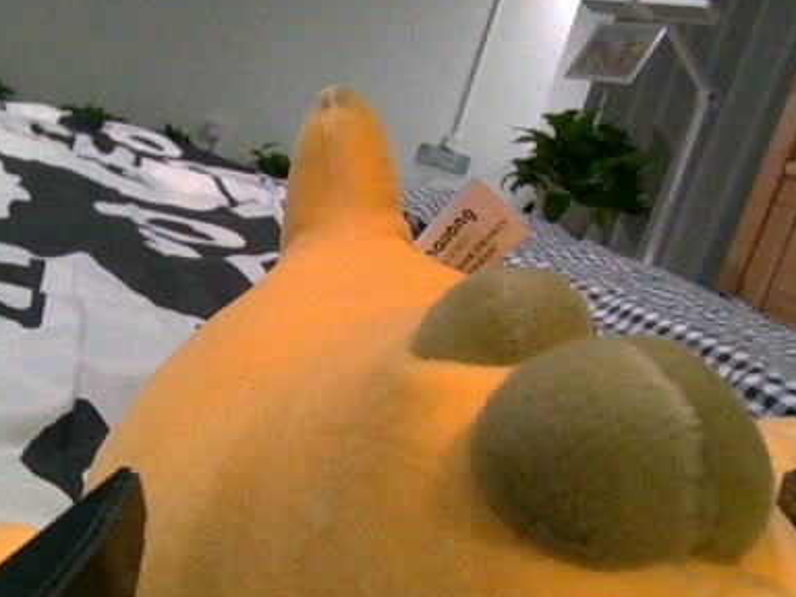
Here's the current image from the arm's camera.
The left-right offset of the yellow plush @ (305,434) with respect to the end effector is 0.7 inches to the left.
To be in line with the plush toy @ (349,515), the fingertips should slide 0.5 inches to the left.
